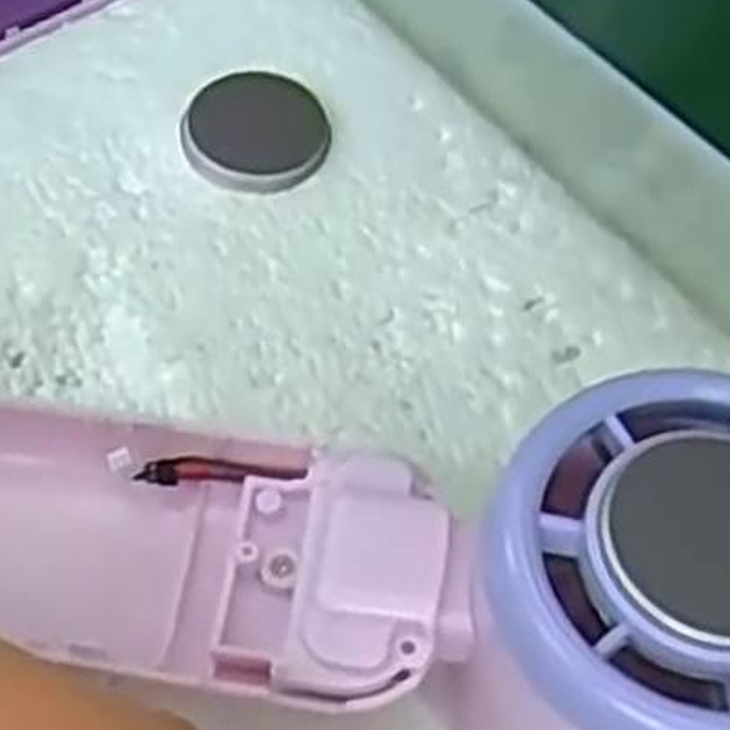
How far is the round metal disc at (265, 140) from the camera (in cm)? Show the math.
Endpoints: (180, 135), (332, 135)
Physical size ~ 3.2 cm
Apparent size = 332 - 180 = 152 px
Focal length ~ 1370 px
Depth = focal length * physical size / apparent size = 1370 * 3.2 / 152 = 28.8 cm
